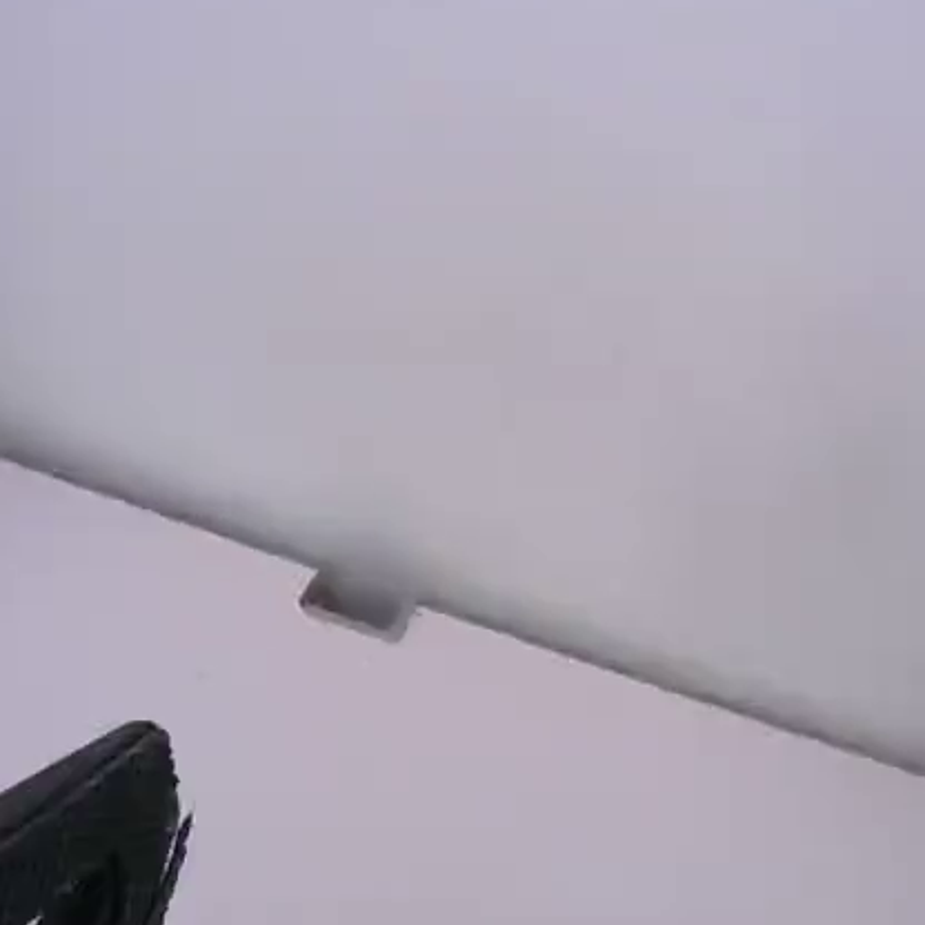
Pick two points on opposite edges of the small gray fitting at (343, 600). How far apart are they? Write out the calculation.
Physical size ≈ 6.8 cm
Opposite edges: (305, 587), (408, 624)
Apparent size = √((408 − 305)² + (624 − 587)²) = 109 px
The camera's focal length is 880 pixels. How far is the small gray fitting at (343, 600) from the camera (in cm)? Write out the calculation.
Distance from the camera = focal length × physical size ÷ apparent size = 880 × 6.8 ÷ 109 = 54.9 cm
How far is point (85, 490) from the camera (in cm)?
55.0
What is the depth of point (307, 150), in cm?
39.7
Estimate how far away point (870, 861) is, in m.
0.465
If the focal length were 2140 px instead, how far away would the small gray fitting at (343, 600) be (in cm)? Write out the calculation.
Distance from the camera = focal length × physical size ÷ apparent size = 2140 × 6.8 ÷ 109 = 133.5 cm
